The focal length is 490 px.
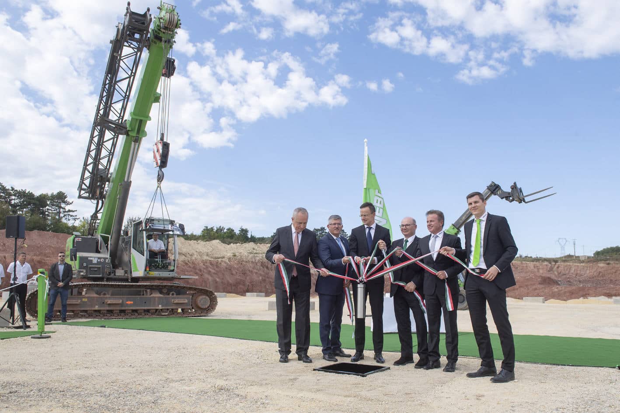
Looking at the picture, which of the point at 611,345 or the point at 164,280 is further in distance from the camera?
the point at 164,280

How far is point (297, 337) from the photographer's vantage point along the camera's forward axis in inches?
242

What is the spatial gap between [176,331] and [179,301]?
4.65 metres

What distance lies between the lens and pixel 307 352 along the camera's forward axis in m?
6.40

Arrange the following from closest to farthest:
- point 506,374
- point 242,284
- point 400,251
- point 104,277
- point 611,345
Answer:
1. point 506,374
2. point 400,251
3. point 611,345
4. point 104,277
5. point 242,284

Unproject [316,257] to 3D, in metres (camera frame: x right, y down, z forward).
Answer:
(0.09, 0.65, 6.22)

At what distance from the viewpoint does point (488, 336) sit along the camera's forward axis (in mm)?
5105

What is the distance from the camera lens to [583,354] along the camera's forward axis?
6484 millimetres

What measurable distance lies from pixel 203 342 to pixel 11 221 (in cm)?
518

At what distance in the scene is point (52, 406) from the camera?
3.79 metres

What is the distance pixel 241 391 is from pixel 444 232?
287cm

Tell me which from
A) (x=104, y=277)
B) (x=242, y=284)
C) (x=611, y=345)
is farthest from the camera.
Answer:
(x=242, y=284)

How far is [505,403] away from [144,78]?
11.7 m

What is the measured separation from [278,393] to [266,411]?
0.59 metres

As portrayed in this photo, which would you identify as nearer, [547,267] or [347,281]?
[347,281]

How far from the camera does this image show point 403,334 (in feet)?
19.0

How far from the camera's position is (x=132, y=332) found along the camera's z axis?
9.69m

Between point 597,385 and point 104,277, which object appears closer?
point 597,385

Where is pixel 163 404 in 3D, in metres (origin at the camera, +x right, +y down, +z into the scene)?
(-1.15, 1.55, 3.82)

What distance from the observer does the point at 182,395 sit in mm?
4145

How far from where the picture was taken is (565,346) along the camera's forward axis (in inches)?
286

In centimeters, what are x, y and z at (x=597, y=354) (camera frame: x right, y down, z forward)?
(383, 196, 648)

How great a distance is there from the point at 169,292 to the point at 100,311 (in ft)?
6.39
